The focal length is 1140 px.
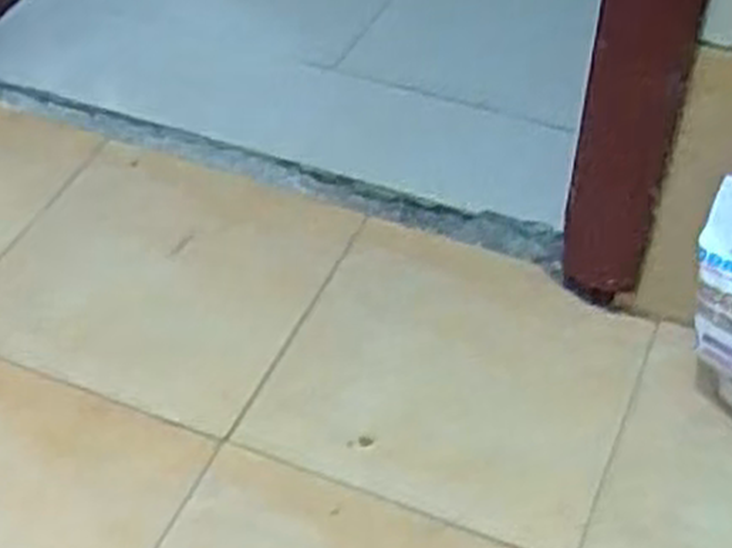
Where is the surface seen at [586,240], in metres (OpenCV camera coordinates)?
(0.201, -0.030, 1.040)

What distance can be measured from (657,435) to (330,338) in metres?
0.29

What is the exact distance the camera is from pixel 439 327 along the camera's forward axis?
102.5cm

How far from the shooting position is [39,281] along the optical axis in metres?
1.09

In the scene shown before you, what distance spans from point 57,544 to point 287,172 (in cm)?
47.8

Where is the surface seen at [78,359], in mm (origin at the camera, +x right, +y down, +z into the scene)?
(-255, 76, 1008)

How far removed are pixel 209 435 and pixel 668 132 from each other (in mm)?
454

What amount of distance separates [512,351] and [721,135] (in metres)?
0.25

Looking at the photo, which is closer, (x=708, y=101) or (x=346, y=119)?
(x=708, y=101)

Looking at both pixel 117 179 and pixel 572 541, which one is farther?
pixel 117 179

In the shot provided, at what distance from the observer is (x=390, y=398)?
0.97 m

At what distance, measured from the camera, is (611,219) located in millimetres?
1017

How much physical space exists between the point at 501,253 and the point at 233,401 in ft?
1.04

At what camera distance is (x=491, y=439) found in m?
0.95

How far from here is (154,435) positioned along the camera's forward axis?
3.121 ft

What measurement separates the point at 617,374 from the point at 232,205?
43.2 centimetres

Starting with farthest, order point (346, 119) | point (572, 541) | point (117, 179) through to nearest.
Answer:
point (346, 119), point (117, 179), point (572, 541)

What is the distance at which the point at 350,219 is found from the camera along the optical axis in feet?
3.79

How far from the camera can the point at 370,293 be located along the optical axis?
3.457ft

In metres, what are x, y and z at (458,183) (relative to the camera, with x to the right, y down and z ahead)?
(0.127, -0.124, 1.572)

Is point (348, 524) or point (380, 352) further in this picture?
point (380, 352)

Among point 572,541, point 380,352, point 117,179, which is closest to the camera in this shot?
point 572,541

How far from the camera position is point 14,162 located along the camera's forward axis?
1.20 metres
